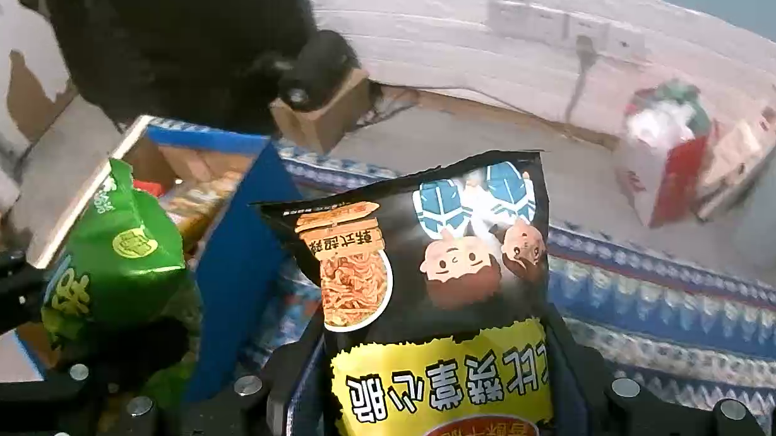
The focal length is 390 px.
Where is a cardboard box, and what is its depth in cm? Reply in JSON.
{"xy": [321, 129], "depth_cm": 91.0}
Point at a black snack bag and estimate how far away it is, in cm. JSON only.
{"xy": [429, 268], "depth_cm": 9.7}
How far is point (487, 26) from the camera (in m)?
0.79
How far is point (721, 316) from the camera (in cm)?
28.4
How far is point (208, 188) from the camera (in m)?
0.31
